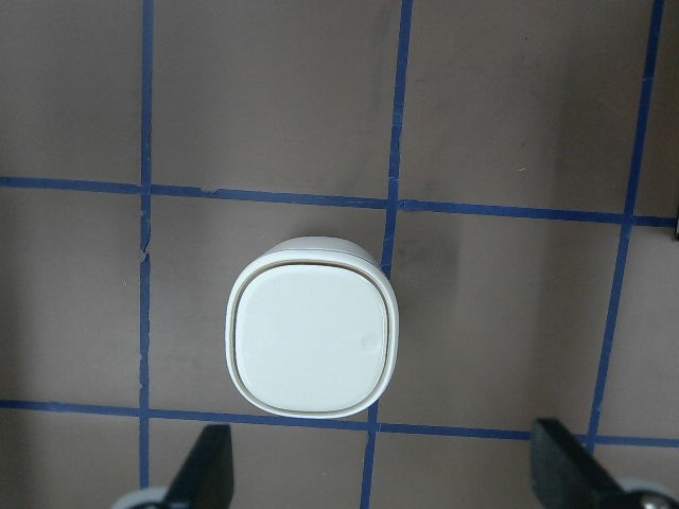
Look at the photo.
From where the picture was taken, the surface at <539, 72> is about 18.1 inches away.
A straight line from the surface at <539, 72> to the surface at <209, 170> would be 12.9 inches long.
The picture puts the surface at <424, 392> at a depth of 20.3 inches.
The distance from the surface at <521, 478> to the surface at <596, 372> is 5.6 inches.
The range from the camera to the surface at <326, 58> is 18.0 inches.
